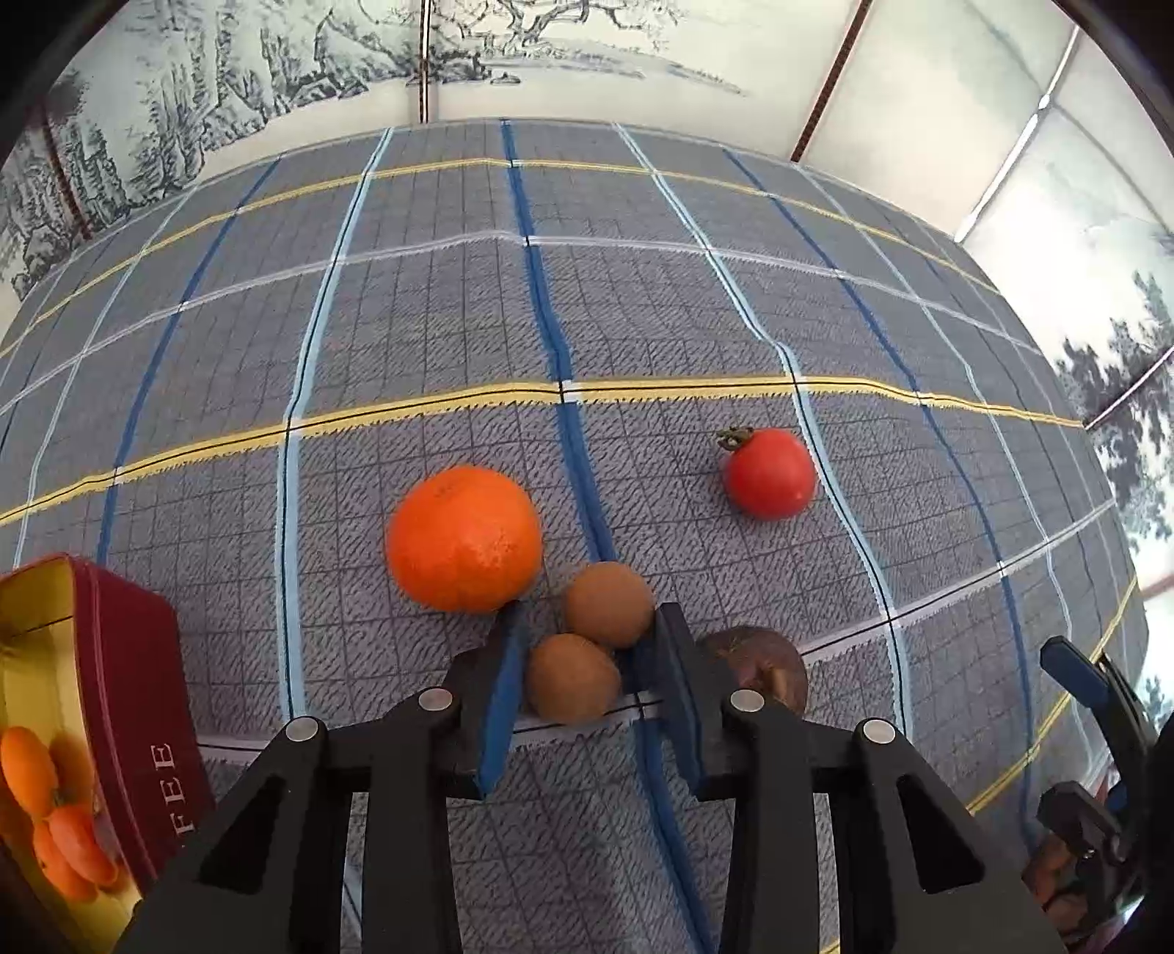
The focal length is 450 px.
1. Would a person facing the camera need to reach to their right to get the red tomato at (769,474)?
no
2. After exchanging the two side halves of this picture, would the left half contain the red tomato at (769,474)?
yes
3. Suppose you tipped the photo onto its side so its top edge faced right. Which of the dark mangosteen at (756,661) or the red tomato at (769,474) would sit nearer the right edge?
the red tomato
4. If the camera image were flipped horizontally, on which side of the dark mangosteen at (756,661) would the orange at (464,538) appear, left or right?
right
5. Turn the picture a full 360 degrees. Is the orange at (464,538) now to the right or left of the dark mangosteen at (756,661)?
left
